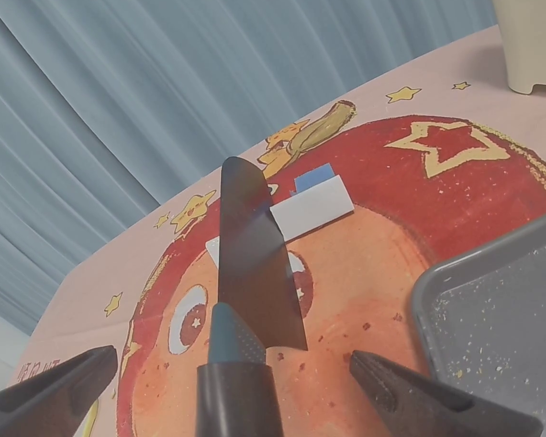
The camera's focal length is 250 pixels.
### Can you tell how far pixel 197,299 is from the camera?
[A] 4.2 inches [B] 2.3 inches [C] 7.6 inches
C

### In this picture, how far from the camera is pixel 203,257?
[A] 30.6 inches [B] 9.2 inches [C] 16.8 inches [D] 55.5 inches
B

### How far into the scene is the knife at 255,257, counting from the camera?
[A] 5.2 inches [B] 10.1 inches
A

### Is the gap between the camera and pixel 84,118 smaller than 60 inches?
[A] Yes [B] No
A

### What's the camera depth reading for pixel 49,100?
[A] 26.4 inches [B] 14.9 inches [C] 46.7 inches [D] 8.4 inches
A

### Of the two, pixel 126,52 and pixel 339,116, which is closest to the camera?
[A] pixel 339,116 [B] pixel 126,52
A

### For this image, determine the depth of pixel 201,239.
[A] 16.9 inches [B] 27.4 inches [C] 10.4 inches [D] 6.4 inches
C

### Can you measure pixel 339,116 to the knife at 255,257?
[A] 9.7 inches [B] 20.3 inches
A

